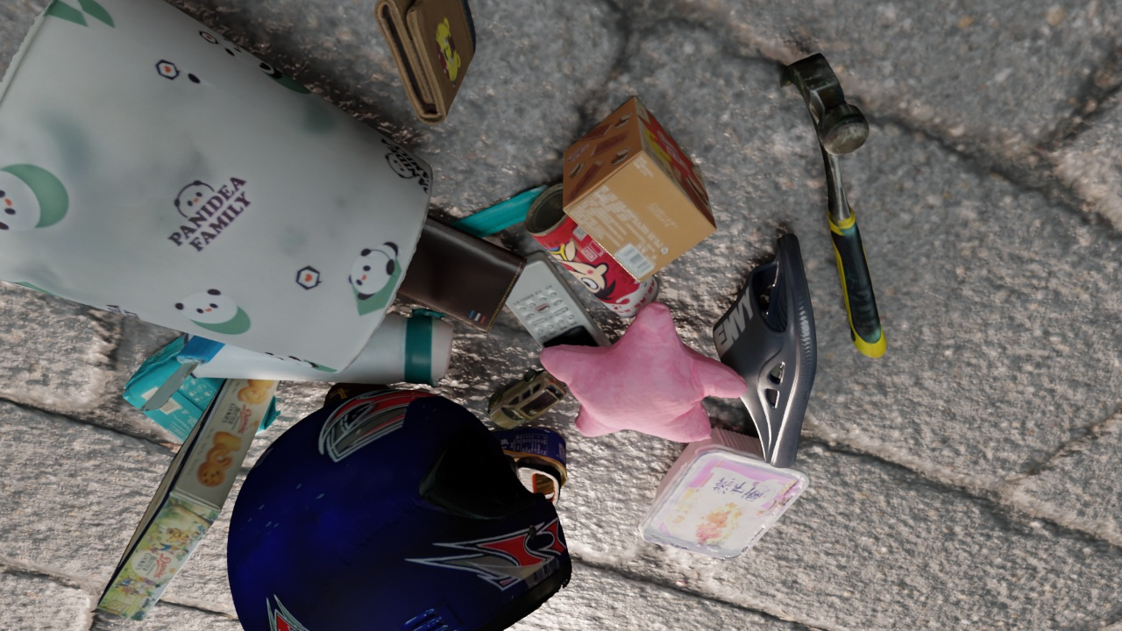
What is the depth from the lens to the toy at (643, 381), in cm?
76.3
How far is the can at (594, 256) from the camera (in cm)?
69.6
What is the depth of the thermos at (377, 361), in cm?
72.0
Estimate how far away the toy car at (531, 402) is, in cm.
83.7
